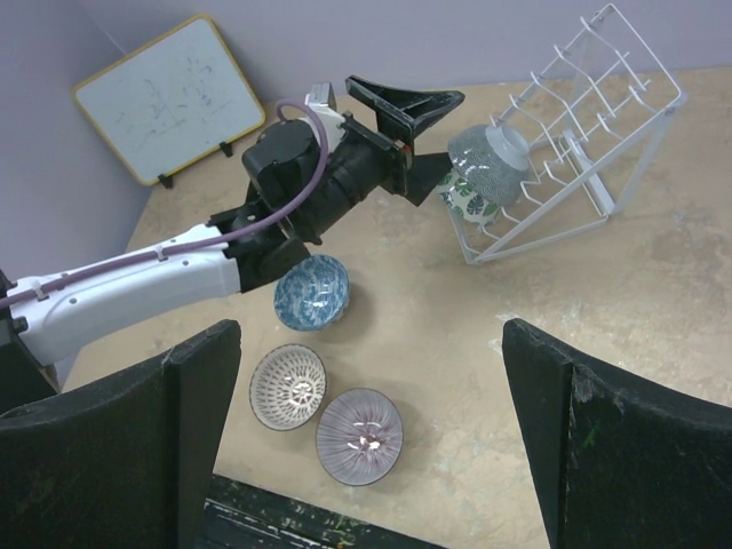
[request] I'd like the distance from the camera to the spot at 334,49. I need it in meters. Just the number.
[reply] 0.785
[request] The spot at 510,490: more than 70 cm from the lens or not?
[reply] No.
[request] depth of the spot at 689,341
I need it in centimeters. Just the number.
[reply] 51.6
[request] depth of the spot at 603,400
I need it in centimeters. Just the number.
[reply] 8.1
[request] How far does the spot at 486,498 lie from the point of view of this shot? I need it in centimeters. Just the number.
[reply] 52.0
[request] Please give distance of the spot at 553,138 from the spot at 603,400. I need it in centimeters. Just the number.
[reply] 67.2
